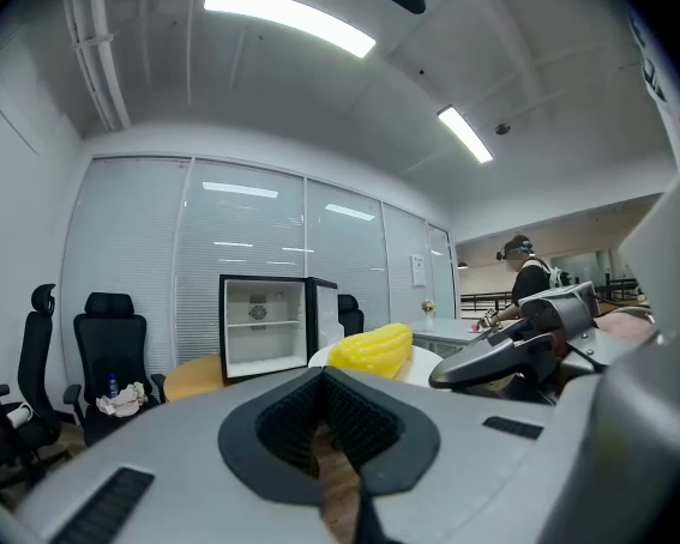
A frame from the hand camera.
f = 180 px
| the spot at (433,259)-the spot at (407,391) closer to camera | The spot at (407,391) |
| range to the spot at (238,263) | 49.5 inches |
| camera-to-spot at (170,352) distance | 34.3 inches |
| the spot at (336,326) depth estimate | 41.6 inches |
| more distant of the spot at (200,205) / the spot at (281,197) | The spot at (281,197) |
